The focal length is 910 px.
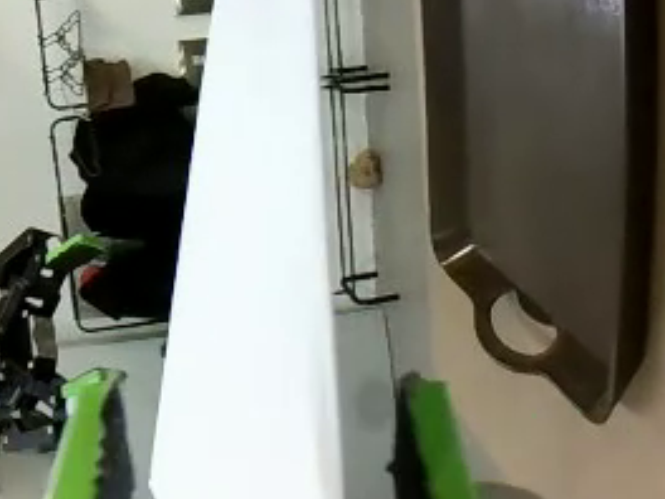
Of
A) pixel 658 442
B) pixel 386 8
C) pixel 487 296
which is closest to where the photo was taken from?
pixel 658 442

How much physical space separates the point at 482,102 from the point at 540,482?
27.9 cm

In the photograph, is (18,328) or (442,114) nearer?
(18,328)

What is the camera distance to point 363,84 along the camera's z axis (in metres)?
4.239

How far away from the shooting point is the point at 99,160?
4.035 m

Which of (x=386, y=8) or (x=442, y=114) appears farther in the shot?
(x=386, y=8)

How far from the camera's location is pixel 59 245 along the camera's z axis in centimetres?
59.1

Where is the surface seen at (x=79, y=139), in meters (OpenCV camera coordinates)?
(-1.172, -0.501, 4.085)

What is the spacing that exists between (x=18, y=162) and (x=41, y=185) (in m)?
0.155

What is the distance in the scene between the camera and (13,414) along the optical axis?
592 mm

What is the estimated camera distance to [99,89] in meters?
4.106

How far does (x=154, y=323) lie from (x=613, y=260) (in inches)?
162.45

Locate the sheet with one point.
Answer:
(253, 288)

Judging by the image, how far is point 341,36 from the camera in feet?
14.223

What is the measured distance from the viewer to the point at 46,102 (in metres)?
4.077

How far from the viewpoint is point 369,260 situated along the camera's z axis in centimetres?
474.9

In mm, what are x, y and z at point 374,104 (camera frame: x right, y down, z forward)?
(208, -704, 4410)

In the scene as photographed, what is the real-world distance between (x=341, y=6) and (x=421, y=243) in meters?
1.245
